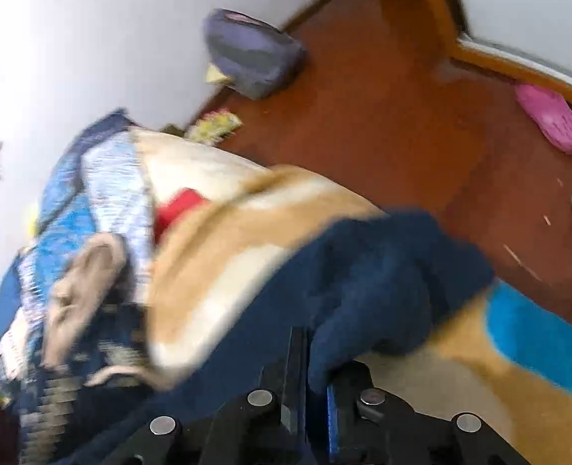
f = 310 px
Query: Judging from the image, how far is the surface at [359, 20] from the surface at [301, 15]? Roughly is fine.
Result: 385 mm
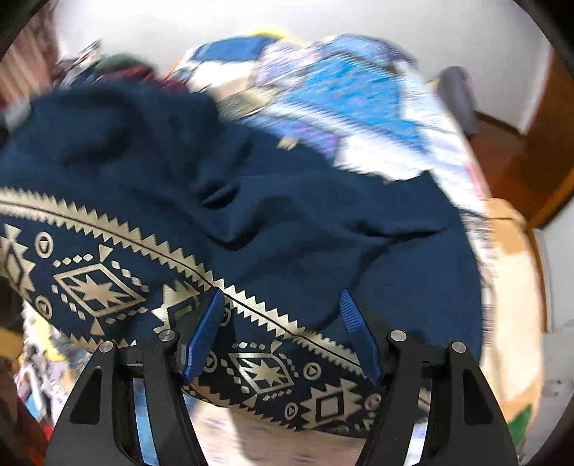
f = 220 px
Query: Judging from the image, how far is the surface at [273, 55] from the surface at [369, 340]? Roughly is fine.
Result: 649 mm
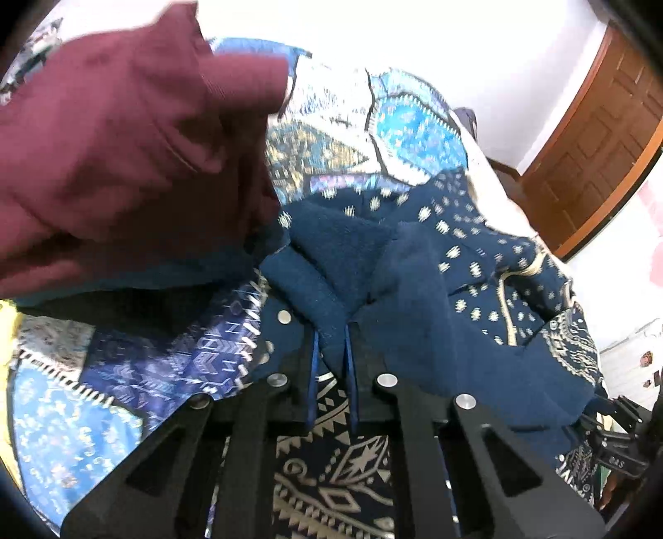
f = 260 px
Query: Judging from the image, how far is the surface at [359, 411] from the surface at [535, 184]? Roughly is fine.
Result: 2229 mm
